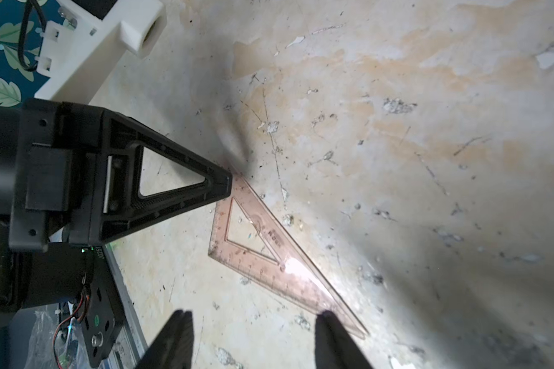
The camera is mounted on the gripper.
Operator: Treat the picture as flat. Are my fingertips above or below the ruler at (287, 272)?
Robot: Below.
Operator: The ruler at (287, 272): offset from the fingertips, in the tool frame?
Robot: Right: 0.023 m / down: 0.038 m / forward: 0.059 m.
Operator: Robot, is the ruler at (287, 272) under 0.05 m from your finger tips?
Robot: Nope.
